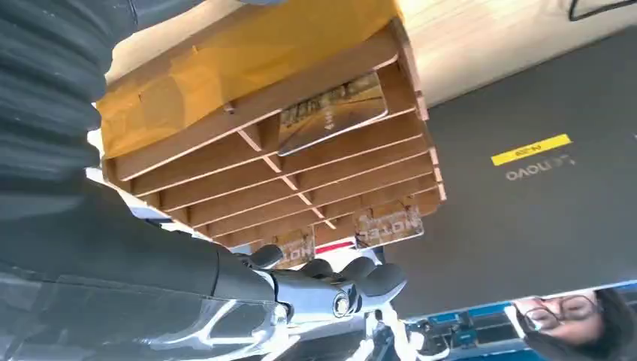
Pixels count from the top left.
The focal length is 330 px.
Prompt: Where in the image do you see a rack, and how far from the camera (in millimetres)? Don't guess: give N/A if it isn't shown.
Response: <224, 162>, 206 millimeters

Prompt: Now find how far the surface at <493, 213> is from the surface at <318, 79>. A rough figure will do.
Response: 232 millimeters.

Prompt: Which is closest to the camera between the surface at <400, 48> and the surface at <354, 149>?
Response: The surface at <400, 48>.

